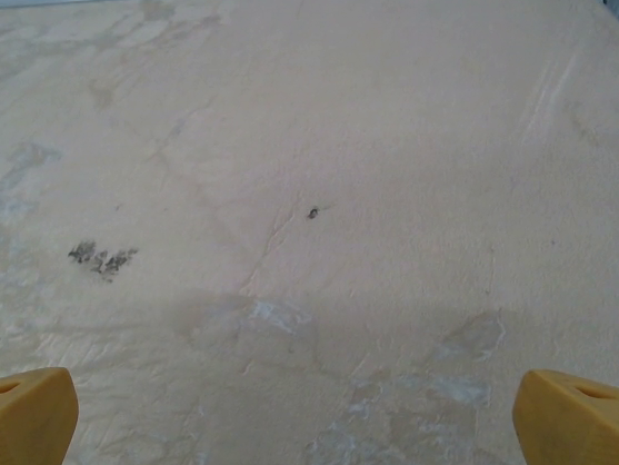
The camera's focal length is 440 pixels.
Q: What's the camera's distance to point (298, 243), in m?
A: I'd estimate 0.197m.
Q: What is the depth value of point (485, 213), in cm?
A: Maybe 20.5cm.
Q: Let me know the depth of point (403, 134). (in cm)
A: The camera is 24.1cm from point (403, 134).
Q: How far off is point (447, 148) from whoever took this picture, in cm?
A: That's 23.2cm.
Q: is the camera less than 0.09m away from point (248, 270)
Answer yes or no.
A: No.
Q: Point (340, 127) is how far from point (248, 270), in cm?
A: My estimate is 10.5cm.
